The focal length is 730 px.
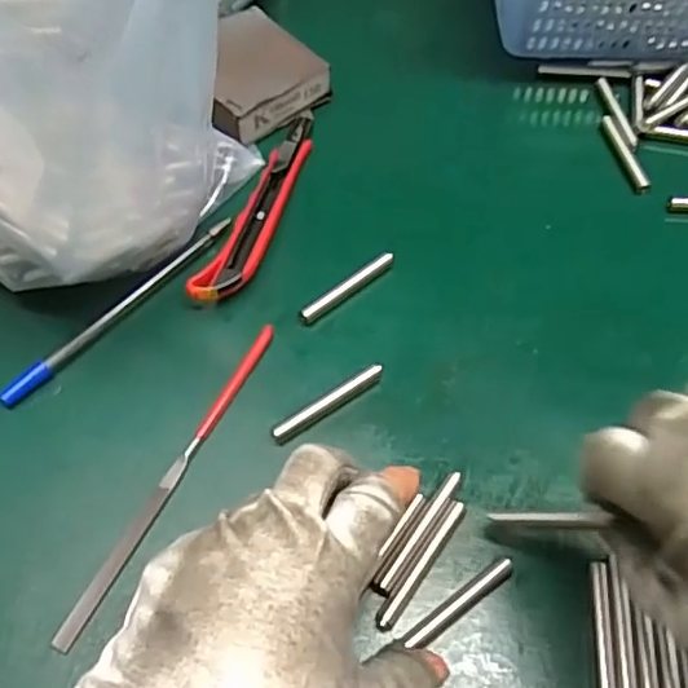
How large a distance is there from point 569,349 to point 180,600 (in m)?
0.216

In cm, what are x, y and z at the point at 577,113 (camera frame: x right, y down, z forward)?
(14.3, -14.2, 44.7)

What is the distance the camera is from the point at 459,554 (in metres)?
0.296

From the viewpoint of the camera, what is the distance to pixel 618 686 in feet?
0.866

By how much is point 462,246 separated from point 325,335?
0.094m

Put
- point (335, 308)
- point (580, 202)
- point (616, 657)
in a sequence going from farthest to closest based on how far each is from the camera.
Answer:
point (580, 202) → point (335, 308) → point (616, 657)

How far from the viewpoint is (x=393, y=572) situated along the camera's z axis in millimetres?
286

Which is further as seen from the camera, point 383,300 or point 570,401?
point 383,300

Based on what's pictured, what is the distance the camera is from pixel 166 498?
306 millimetres

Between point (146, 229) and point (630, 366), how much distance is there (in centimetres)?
23.3

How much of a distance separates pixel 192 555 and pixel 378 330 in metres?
0.154

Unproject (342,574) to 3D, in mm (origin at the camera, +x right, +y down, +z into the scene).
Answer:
(-1, 74, 232)

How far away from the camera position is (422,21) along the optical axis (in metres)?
0.520

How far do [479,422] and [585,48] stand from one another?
0.274 metres

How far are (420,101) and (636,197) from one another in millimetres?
150

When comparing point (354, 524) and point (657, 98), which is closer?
point (354, 524)

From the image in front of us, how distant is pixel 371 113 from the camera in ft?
1.521

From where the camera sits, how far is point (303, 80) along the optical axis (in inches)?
16.82

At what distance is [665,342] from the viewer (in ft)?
1.162

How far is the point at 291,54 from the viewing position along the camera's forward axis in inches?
17.08

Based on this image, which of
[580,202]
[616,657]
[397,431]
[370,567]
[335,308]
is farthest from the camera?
[580,202]

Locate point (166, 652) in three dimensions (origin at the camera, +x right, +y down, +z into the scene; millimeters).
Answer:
(-53, 92, 216)
